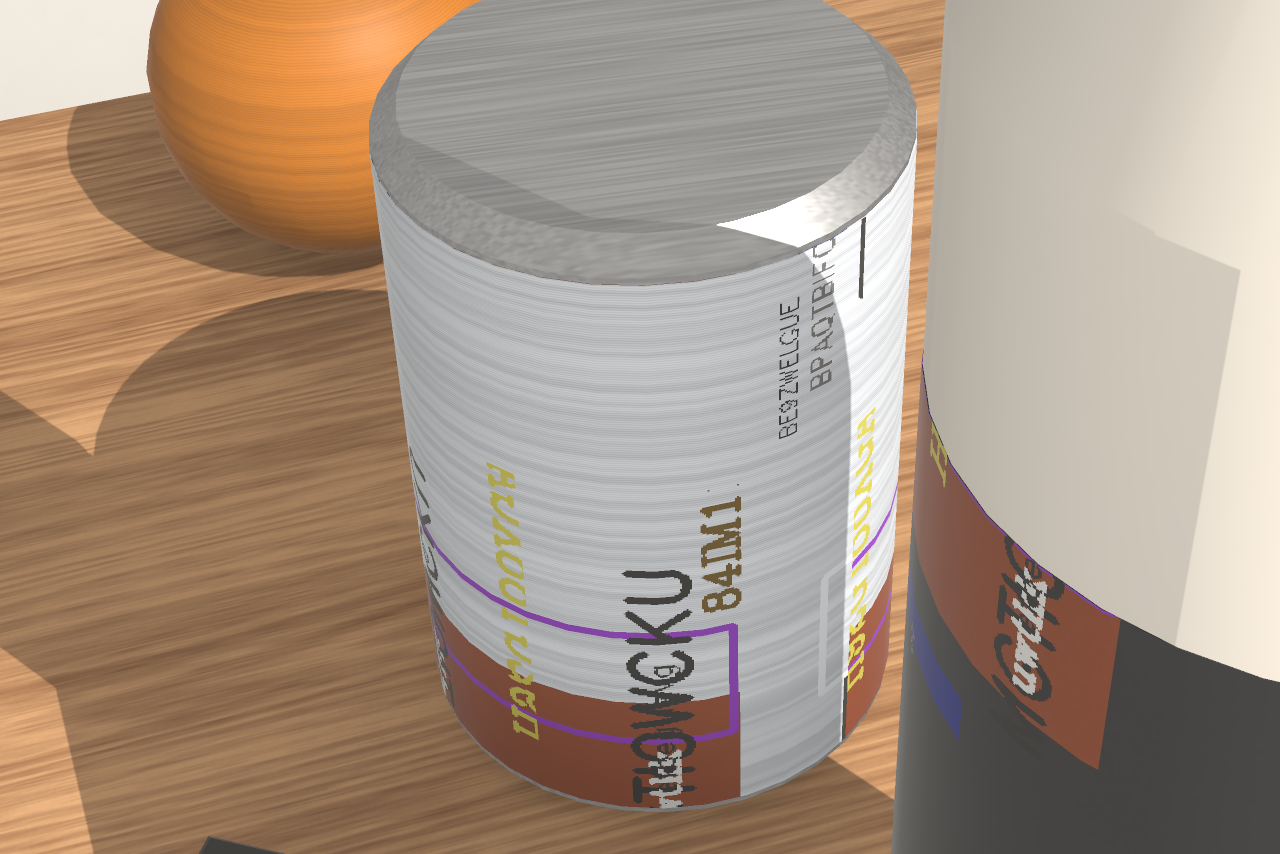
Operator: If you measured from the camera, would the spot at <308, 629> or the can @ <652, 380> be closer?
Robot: the can @ <652, 380>
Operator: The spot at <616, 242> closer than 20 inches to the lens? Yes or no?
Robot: Yes
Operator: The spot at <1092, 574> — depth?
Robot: Estimated at 6.9 inches.
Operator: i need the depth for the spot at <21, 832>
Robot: Its depth is about 14.0 inches.
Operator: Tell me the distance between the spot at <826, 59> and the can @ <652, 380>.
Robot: I get 2.1 inches.
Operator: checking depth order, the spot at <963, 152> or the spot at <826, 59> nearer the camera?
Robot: The nearer one is the spot at <963, 152>.
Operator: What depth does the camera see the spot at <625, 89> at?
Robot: The spot at <625, 89> sits about 12.1 inches away.
